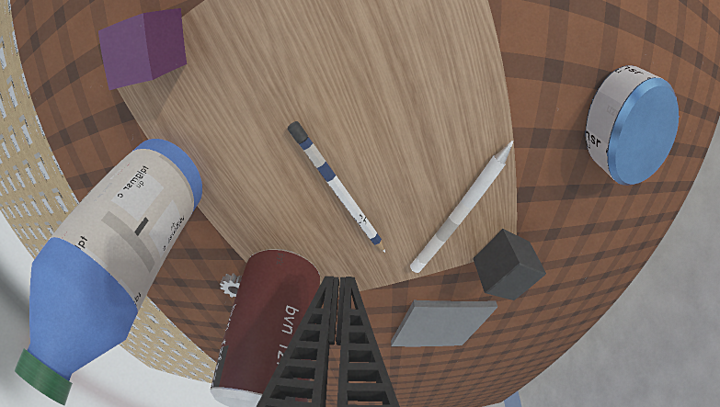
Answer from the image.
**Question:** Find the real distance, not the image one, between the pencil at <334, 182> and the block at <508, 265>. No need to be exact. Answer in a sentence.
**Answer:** In the real scene, the pencil at <334, 182> and the block at <508, 265> are separated by 14 cm, point to point.

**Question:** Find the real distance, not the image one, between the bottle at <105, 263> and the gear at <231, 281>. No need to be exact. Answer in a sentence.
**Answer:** In the real scene, the bottle at <105, 263> and the gear at <231, 281> are separated by 16 cm, point to point.

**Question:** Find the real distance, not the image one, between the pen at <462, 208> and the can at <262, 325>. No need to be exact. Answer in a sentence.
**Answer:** In the real scene, the pen at <462, 208> and the can at <262, 325> are separated by 15 cm, point to point.

